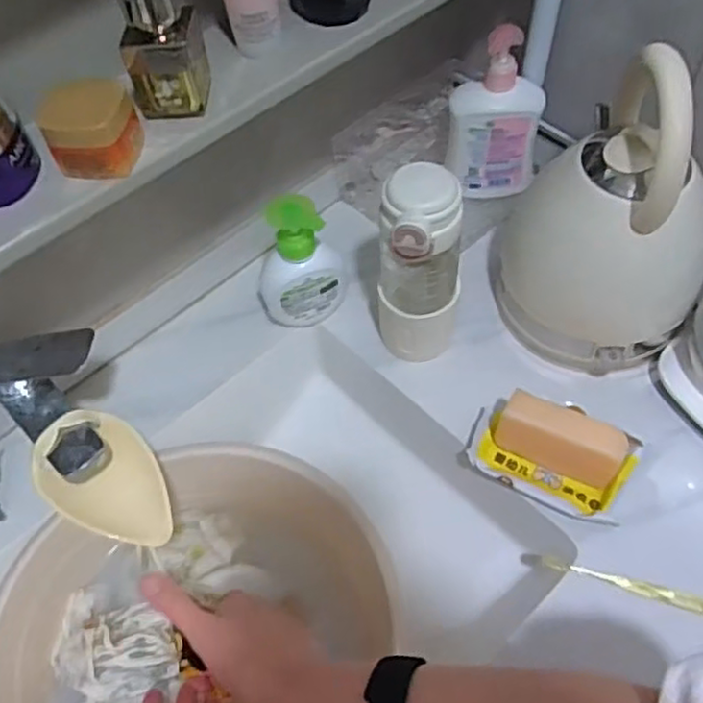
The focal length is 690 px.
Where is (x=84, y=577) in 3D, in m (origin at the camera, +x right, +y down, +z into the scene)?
(-0.258, 0.218, 0.666)

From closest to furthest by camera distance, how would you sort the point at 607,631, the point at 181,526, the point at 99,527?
the point at 99,527 → the point at 607,631 → the point at 181,526

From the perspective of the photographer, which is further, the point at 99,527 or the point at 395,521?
the point at 395,521

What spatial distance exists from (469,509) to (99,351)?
1.348 feet

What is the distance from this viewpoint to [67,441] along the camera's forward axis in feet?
1.791

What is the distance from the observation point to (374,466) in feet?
2.469

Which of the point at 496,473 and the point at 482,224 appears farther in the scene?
the point at 482,224

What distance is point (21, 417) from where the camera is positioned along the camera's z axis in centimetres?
58.9

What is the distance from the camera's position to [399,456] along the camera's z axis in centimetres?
73.7

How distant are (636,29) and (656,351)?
0.311 m

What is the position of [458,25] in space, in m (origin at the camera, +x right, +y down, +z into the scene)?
(0.129, -0.394, 0.836)

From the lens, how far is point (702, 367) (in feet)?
2.055

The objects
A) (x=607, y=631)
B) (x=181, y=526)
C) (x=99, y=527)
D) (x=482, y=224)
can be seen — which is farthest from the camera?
(x=482, y=224)

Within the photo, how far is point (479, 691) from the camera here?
0.375 meters

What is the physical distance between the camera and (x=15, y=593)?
59.0cm

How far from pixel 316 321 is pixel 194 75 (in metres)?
0.309

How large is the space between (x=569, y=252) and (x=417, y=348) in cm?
16.5

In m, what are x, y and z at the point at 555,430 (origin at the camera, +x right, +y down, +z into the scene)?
(0.172, 0.067, 0.584)

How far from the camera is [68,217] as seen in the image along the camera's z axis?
45.9 centimetres

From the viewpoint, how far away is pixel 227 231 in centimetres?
73.5

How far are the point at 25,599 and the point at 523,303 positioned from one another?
0.530m

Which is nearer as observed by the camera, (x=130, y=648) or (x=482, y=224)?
(x=130, y=648)

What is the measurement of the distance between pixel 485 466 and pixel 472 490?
0.227ft
